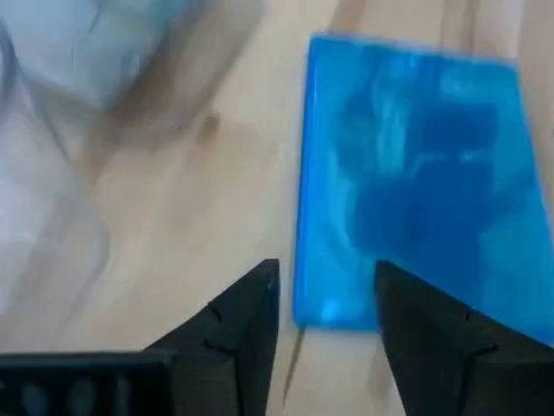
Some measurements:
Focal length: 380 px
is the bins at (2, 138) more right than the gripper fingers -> No
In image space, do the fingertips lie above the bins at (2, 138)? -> No
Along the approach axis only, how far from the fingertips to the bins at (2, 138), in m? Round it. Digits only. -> 0.11
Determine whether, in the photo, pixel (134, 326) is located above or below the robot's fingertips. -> Below
